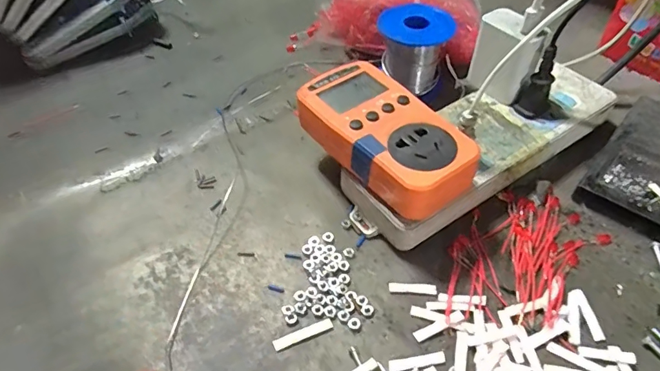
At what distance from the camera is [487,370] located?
0.25 meters

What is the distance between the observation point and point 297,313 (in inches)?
10.81

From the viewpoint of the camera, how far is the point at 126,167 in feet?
1.17

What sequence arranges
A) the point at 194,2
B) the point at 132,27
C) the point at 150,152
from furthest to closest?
the point at 194,2, the point at 132,27, the point at 150,152

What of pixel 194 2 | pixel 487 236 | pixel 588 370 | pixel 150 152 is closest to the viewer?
pixel 588 370

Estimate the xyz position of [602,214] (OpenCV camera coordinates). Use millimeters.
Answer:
(194, 20, 321)

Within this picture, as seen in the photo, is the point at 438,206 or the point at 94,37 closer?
the point at 438,206

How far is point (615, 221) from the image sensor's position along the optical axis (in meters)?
0.32

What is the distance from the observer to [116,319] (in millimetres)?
277

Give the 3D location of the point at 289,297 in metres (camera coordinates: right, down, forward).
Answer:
(-0.025, 0.070, 0.282)

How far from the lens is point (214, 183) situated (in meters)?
0.35

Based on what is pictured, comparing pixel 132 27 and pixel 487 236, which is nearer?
pixel 487 236

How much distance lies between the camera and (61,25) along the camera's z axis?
43.9 cm

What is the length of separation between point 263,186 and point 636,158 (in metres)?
0.28

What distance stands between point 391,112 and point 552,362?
0.18 metres

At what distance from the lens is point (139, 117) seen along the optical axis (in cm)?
40.5

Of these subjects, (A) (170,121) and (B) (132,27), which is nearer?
(A) (170,121)

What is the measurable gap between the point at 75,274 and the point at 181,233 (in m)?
0.07

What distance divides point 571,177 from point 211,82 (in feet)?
1.06

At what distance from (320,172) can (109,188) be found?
0.16 m

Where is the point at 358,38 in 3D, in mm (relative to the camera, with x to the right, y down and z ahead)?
(28, -144, 443)

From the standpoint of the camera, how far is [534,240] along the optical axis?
30.6 centimetres

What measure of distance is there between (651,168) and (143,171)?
38.5 cm
